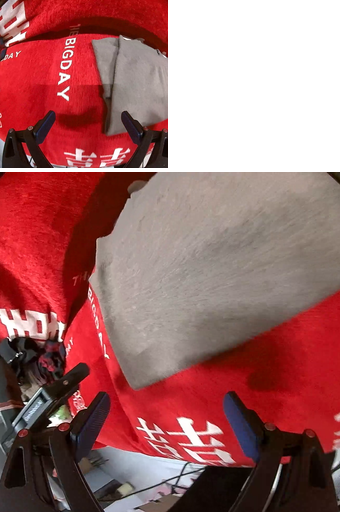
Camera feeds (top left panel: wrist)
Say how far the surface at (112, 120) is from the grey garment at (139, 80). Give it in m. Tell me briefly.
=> Somewhere around 0.129 meters.
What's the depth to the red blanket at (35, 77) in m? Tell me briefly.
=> Roughly 0.203 meters.
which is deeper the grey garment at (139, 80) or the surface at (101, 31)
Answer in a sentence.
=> The surface at (101, 31) is further.
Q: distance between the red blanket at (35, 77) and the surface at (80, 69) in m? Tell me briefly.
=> Approximately 0.132 meters.
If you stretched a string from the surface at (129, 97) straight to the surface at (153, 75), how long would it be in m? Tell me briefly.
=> 0.117 meters
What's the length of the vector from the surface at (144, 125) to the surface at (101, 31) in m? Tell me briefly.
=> Around 0.326 meters, point to point.
